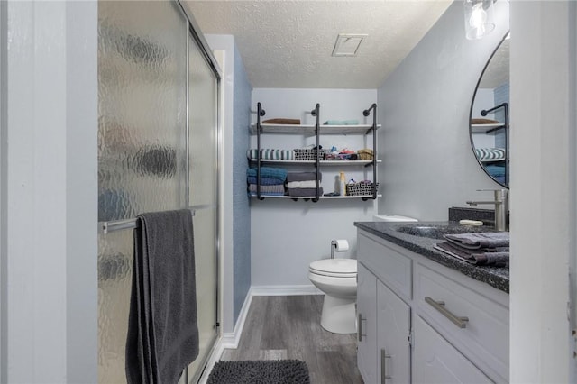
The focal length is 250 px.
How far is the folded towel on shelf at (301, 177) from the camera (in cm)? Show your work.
Endpoints: (286, 177), (321, 176)
True span ≈ 32.9 cm
Span in pixels = sqrt((321 - 286)^2 + (177 - 176)^2) = 35 px
Distance = focal length * true span / span in pixels = 250 * 32.9 / 35 = 235.0 cm
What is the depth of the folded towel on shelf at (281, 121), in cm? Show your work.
Endpoints: (262, 121), (300, 121)
True span ≈ 35.6 cm
Span in pixels = 300 - 262 = 38 px
Distance = focal length * true span / span in pixels = 250 * 35.6 / 38 = 234.2 cm
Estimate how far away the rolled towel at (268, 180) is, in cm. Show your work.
Endpoints: (246, 180), (284, 182)
True span ≈ 34.6 cm
Span in pixels = sqrt((284 - 246)^2 + (182 - 180)^2) = 38 px
Distance = focal length * true span / span in pixels = 250 * 34.6 / 38 = 227.6 cm
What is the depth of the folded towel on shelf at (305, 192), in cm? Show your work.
Endpoints: (287, 192), (322, 191)
True span ≈ 32.7 cm
Span in pixels = sqrt((322 - 287)^2 + (192 - 191)^2) = 35 px
Distance = focal length * true span / span in pixels = 250 * 32.7 / 35 = 233.6 cm
